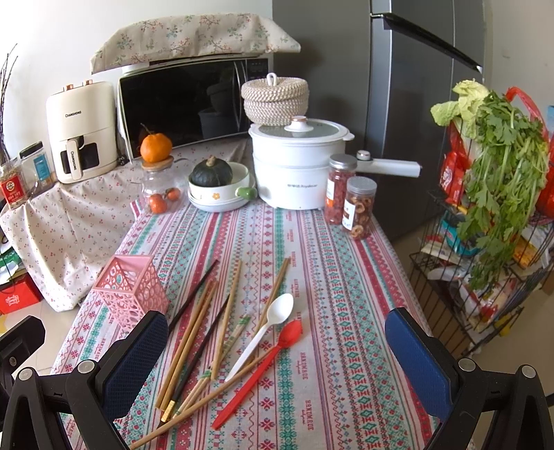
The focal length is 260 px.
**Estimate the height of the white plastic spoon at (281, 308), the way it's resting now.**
1.6 centimetres

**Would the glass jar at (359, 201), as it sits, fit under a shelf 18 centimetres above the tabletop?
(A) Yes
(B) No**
(A)

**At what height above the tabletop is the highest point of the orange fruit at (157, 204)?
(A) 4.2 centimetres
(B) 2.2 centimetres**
(A)

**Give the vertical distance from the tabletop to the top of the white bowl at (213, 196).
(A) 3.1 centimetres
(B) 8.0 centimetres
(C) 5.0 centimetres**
(B)

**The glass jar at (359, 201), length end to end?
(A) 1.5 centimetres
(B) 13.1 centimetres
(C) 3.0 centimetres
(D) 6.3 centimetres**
(B)

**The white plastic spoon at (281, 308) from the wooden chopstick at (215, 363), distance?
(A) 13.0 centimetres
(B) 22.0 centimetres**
(A)

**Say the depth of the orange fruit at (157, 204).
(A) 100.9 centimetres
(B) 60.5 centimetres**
(B)

